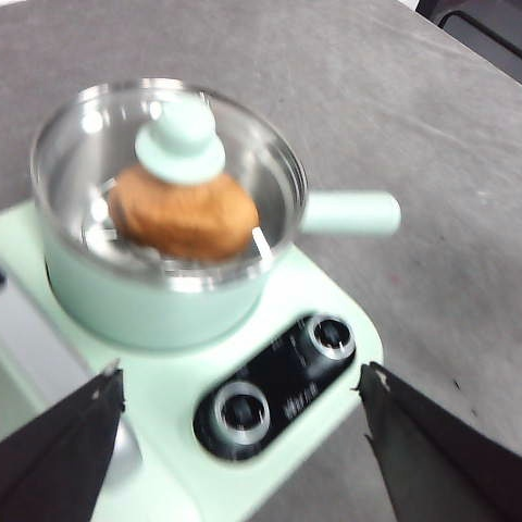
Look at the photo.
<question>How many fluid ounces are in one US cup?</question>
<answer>8 fluid ounces</answer>
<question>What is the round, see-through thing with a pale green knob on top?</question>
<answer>A glass lid</answer>
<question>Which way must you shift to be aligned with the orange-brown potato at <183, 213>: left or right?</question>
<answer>left</answer>
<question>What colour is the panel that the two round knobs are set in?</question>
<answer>Black</answer>
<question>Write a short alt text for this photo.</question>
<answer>A pale green toy saucepan with a brown item inside sits on a matching stove on a grey surface.</answer>
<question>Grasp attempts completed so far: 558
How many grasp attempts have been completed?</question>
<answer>558 grasp attempts</answer>
